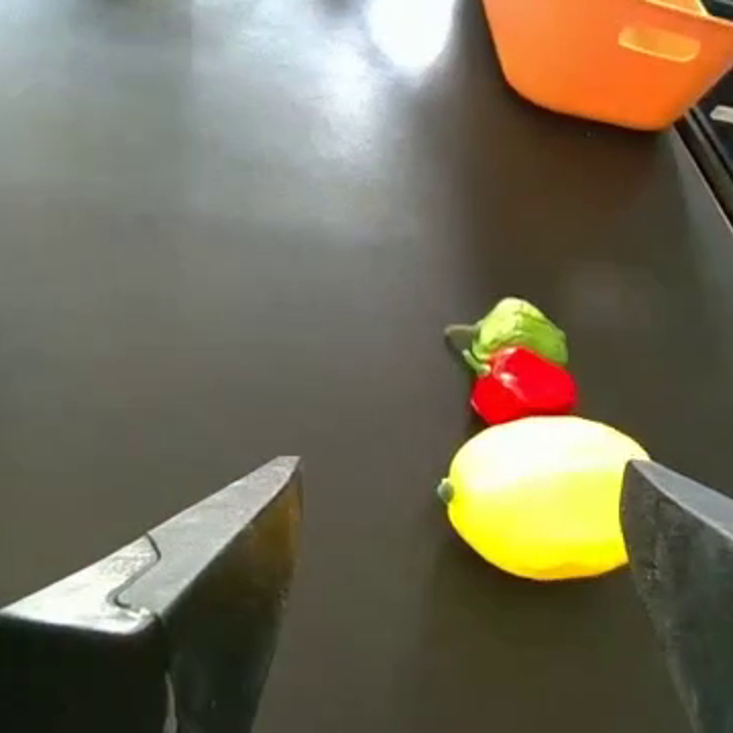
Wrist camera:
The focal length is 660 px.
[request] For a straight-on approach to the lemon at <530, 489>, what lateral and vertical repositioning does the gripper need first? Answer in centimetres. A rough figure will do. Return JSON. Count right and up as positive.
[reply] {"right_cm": 3, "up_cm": -4}
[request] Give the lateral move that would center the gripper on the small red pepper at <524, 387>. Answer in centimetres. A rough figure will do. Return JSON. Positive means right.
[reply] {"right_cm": 4}
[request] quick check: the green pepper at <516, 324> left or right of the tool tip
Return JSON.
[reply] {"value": "right"}
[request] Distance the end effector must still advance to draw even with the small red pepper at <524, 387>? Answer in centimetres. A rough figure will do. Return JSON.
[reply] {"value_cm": 12}
